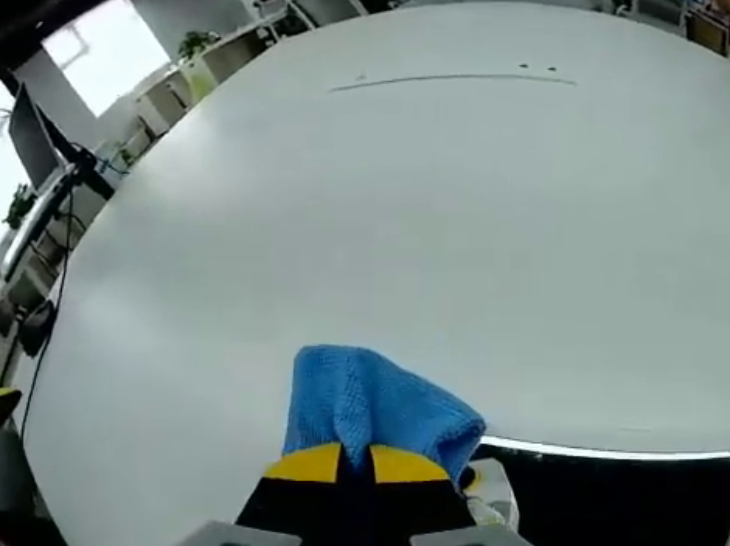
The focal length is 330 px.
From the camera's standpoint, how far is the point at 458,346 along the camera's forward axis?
0.485 feet

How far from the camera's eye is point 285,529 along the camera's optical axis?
5.5cm

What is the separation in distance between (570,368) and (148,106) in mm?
5231

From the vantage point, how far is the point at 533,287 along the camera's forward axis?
153mm

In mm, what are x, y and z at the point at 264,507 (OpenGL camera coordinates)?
(-23, -57, -61)

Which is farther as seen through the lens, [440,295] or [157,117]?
[157,117]

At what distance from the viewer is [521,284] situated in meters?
0.156

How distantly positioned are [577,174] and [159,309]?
0.337 meters

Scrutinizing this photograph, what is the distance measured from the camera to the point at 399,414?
110mm

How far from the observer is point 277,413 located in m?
0.152

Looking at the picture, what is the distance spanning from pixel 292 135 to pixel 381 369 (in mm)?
292

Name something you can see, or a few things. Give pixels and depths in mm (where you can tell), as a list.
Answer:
- blue cloth [365,404]: 114 mm
- mirror [614,520]

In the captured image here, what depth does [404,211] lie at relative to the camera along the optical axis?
20.9 cm

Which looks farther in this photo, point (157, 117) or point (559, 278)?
point (157, 117)

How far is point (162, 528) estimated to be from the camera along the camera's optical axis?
12.1 centimetres

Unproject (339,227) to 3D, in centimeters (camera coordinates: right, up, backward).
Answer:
(-1.7, 3.1, -21.8)

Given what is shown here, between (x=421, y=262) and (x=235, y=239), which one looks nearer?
(x=421, y=262)

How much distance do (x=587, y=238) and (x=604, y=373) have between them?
8.0cm
